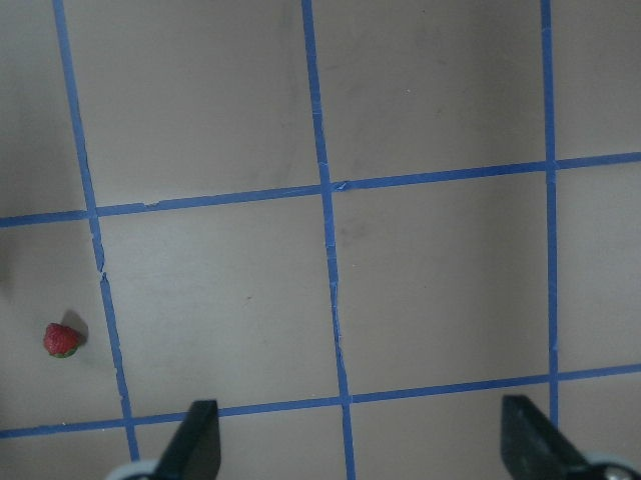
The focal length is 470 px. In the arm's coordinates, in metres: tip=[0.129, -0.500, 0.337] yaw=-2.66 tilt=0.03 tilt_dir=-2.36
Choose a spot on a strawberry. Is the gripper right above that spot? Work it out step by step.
Strawberry: at (61, 342)
Where the gripper would land: (328, 265)
Offset right in the image ≈ -0.276 m
Offset up in the image ≈ -0.070 m
Image right, in the arm's axes = (cos(yaw), sin(yaw)) = (cos(-2.66), sin(-2.66)) = (-0.886, -0.463)
Image up, in the arm's axes = (-sin(yaw), cos(yaw)) = (0.463, -0.886)
Move = offset right * image right + offset up * image up = -0.276 * (-0.886, -0.463) + (-0.070) * (0.463, -0.886) = (0.212, 0.190) m
New position = tip + move = (0.129, -0.500) + (0.212, 0.190) = (0.341, -0.310) m
Distance to move = sqrt(0.212^2 + 0.190^2) = 0.285 m
Lined up (within 0.02 m)? 0.285 >= 0.02, so no
